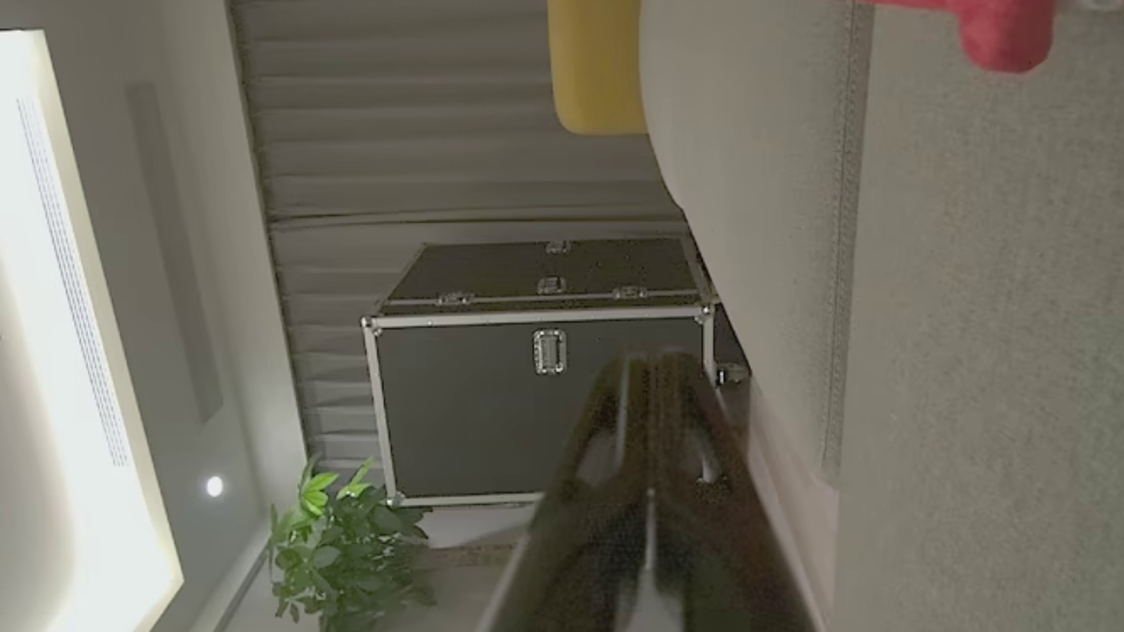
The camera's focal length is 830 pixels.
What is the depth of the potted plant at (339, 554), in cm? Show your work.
Real span ≈ 62.2 cm
Endpoints: (292, 507), (397, 612)
Span in pixels = √((397 - 292)² + (612 - 507)²) = 148 px
Depth = focal length × real span / span in pixels = 830 × 62.2 / 148 = 348.8 cm
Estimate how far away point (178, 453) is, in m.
3.495
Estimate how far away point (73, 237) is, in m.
2.773
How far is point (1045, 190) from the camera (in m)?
0.210
